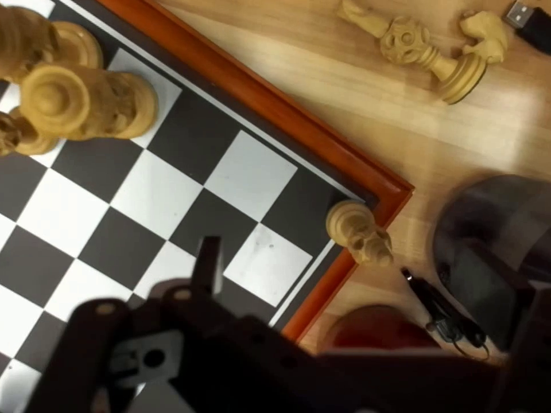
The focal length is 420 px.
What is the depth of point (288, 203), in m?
0.251
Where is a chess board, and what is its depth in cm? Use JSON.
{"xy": [63, 198], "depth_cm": 24.6}
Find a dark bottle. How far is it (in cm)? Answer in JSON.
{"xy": [474, 207], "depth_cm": 25.6}
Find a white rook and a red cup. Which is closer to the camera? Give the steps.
White rook: pixel (74, 103), depth ≈ 13.7 cm
Red cup: pixel (378, 327), depth ≈ 26.5 cm
Depths: 13.7 < 26.5
Answer: white rook
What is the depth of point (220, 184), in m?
0.247
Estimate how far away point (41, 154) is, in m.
0.240
